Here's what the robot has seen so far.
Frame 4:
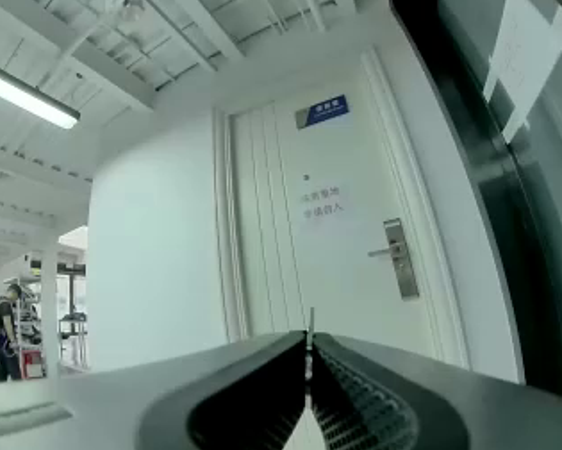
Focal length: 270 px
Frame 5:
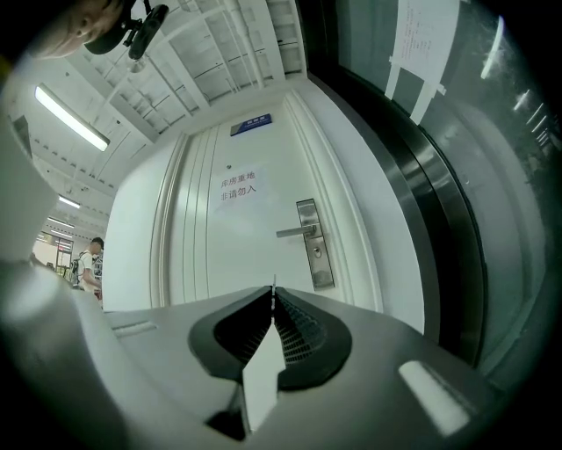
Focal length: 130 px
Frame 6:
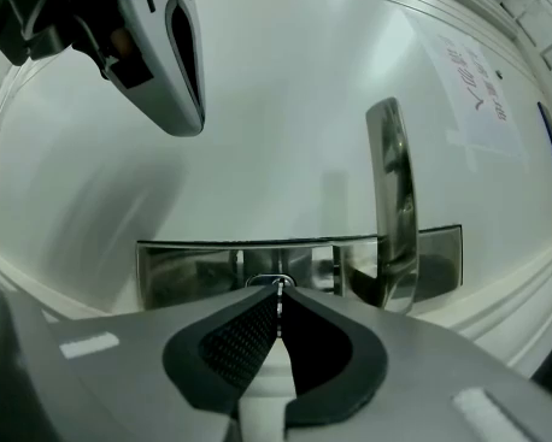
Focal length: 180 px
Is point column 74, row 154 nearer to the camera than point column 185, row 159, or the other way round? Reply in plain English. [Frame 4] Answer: Point column 185, row 159.
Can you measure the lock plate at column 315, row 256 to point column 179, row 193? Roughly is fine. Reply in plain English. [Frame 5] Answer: Approximately 0.9 meters.
